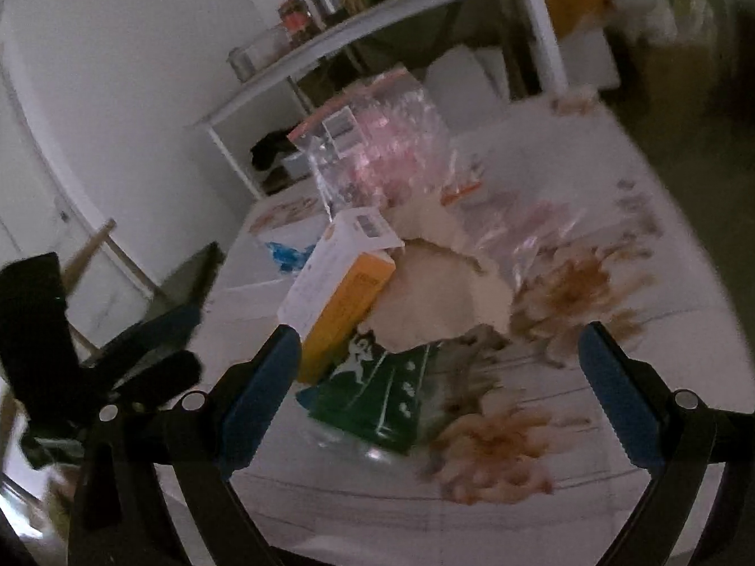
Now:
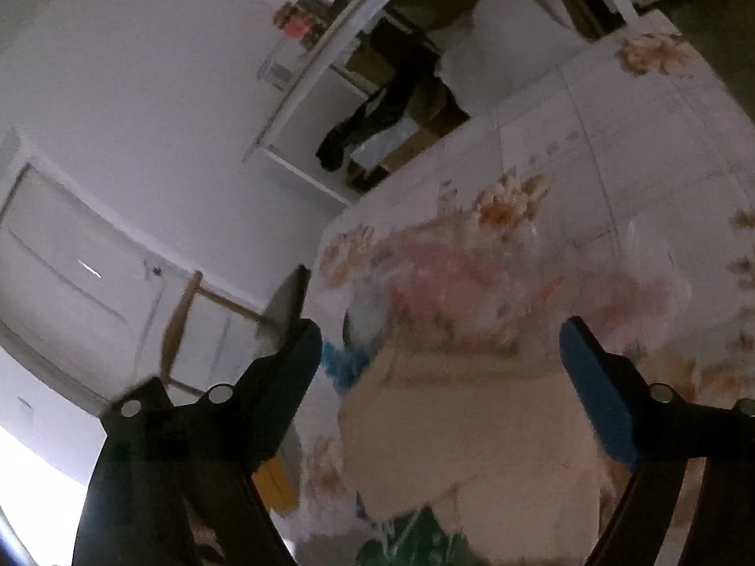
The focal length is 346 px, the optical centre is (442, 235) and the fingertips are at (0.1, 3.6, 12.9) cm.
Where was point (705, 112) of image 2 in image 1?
[605, 137]
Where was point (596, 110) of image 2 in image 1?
[523, 132]
